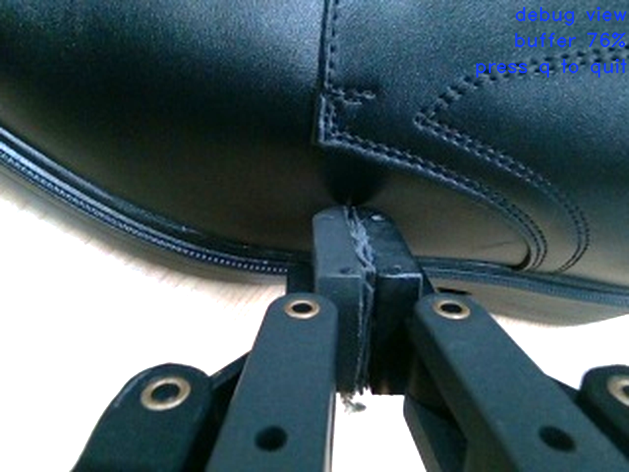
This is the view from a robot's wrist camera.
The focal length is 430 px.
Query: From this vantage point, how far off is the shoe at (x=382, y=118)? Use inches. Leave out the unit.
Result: 3.3
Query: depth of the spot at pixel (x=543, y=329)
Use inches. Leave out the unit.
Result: 6.5
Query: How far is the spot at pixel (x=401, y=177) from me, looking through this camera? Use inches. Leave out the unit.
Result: 3.5
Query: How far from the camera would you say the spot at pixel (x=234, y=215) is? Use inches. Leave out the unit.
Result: 3.9
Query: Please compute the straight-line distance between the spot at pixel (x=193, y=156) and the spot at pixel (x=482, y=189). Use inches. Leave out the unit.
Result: 2.6
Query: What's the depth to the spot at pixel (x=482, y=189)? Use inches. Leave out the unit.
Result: 3.6
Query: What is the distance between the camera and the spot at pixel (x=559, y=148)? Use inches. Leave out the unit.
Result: 3.4
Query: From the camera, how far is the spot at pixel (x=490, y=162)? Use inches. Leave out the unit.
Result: 3.5
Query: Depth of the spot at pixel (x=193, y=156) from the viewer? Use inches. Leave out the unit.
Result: 4.0
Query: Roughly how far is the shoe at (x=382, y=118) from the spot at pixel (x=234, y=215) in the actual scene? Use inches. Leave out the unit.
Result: 1.6
